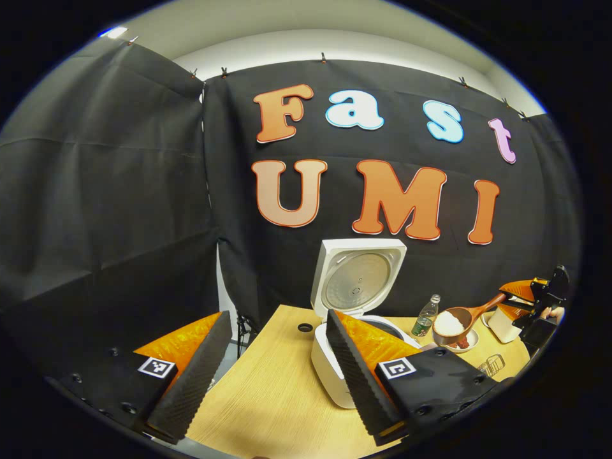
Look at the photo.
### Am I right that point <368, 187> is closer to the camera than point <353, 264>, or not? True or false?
False.

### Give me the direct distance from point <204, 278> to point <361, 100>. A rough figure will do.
I get 1.14 metres.

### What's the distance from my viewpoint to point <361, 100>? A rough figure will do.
Point <361, 100> sits about 0.67 metres away.

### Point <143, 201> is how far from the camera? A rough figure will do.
About 0.47 metres from the camera.

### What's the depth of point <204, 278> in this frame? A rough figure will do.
I'd say 0.84 metres.

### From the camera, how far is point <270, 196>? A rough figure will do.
Close to 0.86 metres.

